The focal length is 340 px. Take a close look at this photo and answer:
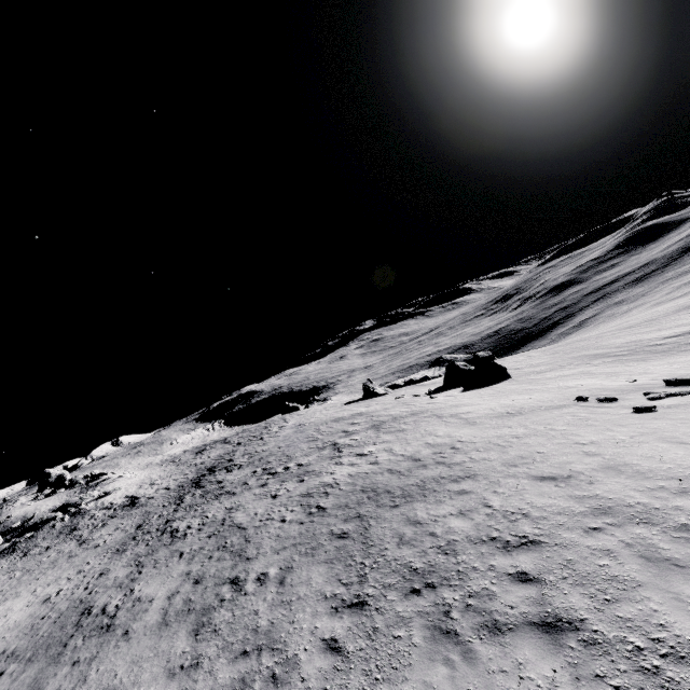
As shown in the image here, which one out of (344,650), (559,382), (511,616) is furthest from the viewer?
(559,382)

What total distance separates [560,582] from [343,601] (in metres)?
4.71

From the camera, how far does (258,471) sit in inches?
951

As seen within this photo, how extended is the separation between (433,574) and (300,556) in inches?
189

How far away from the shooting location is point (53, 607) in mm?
15938

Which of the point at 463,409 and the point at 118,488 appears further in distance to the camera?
the point at 118,488

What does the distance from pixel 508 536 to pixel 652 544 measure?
8.78 feet

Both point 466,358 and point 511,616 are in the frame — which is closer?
point 511,616

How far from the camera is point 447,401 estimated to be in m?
26.2

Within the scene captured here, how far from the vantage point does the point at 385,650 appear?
6453 millimetres

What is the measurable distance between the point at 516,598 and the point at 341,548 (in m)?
5.42

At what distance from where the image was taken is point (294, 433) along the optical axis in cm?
3188

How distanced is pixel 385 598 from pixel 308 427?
25.0m

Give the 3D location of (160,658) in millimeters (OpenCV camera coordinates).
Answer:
(-4752, 8050, 8867)

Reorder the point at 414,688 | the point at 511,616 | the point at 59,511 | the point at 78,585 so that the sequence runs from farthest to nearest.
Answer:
the point at 59,511
the point at 78,585
the point at 511,616
the point at 414,688

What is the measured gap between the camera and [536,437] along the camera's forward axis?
13.5 metres

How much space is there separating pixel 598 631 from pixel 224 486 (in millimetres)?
23201

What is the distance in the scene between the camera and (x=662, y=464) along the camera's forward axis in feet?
29.9

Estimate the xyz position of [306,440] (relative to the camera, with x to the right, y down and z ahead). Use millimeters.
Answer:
(-3030, 7554, 27312)

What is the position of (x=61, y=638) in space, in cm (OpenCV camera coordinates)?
(-1013, 1052, 1235)

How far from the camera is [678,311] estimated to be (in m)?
49.4

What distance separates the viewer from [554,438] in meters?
12.9
